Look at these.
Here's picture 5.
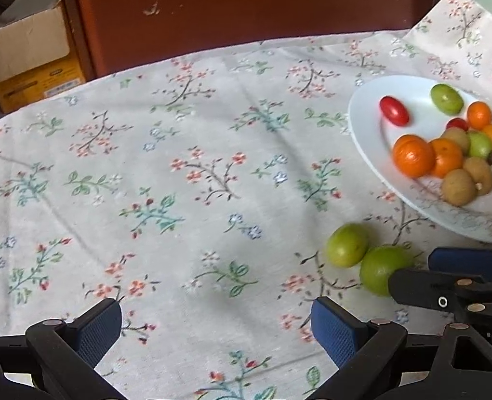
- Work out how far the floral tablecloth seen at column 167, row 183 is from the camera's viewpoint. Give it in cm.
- 25.2 cm.
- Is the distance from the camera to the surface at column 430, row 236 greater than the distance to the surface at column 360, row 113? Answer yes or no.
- No.
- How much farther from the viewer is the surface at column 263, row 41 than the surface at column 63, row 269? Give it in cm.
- 16.0 cm.
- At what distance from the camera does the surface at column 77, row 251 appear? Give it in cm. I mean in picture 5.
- 21.2 cm.
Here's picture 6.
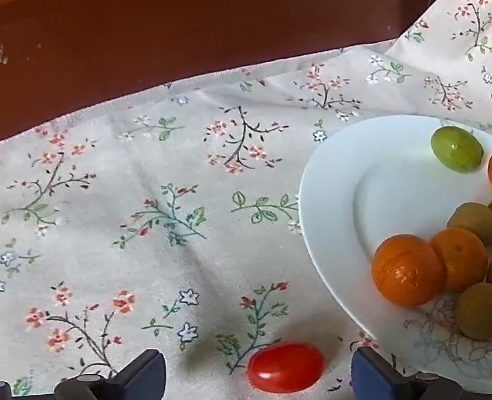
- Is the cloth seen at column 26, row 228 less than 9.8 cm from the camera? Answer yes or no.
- No.
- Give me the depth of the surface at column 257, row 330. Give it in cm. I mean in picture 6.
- 18.9 cm.
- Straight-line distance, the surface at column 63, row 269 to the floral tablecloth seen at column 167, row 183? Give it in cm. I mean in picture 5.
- 9.5 cm.
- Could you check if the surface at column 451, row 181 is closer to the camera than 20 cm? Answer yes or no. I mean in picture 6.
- No.
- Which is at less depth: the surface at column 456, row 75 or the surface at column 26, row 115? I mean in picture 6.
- The surface at column 26, row 115.
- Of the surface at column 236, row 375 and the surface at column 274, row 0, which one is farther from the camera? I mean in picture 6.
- The surface at column 274, row 0.
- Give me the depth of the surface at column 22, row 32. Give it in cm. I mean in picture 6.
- 22.4 cm.
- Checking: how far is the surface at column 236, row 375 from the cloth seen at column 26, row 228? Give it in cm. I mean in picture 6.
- 14.2 cm.
